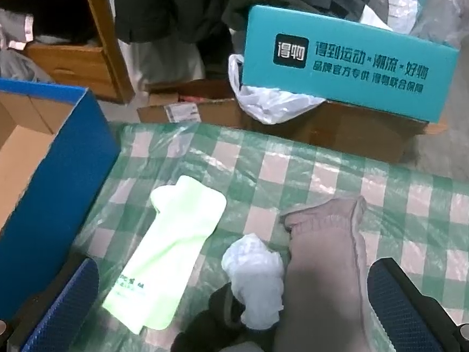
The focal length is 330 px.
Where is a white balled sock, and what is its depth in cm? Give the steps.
Position in the image: (256, 283)
Opposite edges: (231, 291), (284, 272)
Size in the image = √((284 − 231)² + (291 − 272)²) = 56 px
Real size ≈ 4.8 cm
Distance from the camera = focal length × real size ÷ size in the image = 330 × 4.8 ÷ 56 = 28.3 cm
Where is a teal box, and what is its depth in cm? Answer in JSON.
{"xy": [347, 67], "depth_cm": 47.2}
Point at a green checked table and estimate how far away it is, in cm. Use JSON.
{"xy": [461, 229], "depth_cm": 32.0}
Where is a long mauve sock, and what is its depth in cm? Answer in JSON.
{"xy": [326, 304], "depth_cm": 25.4}
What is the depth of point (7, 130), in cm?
44.3
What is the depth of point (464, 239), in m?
0.31
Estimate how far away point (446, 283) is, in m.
0.30
